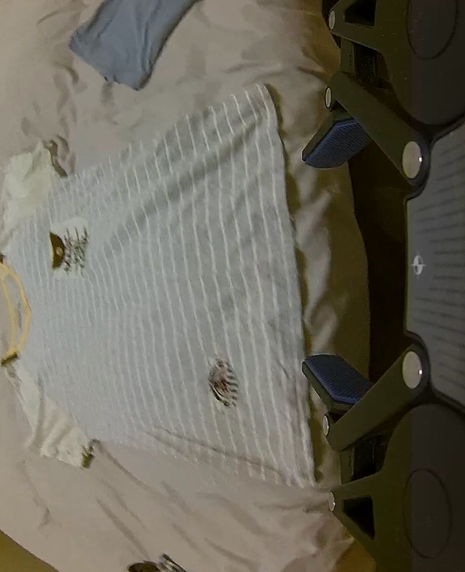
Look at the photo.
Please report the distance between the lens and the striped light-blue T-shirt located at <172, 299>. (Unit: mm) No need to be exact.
roughly 440 mm
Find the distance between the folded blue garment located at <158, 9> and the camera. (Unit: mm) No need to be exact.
roughly 405 mm
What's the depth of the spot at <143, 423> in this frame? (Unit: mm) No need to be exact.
roughly 482 mm
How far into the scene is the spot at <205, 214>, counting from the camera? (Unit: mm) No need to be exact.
roughly 412 mm
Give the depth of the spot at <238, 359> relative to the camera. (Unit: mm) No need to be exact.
roughly 414 mm
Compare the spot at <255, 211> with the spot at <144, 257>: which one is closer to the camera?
the spot at <255, 211>
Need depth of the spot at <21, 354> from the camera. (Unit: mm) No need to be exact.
roughly 608 mm
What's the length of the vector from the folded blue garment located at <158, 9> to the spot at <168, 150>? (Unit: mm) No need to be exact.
roughly 250 mm
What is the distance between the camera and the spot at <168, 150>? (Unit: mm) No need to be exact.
roughly 416 mm
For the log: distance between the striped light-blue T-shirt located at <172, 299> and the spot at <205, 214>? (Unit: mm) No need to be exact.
roughly 114 mm
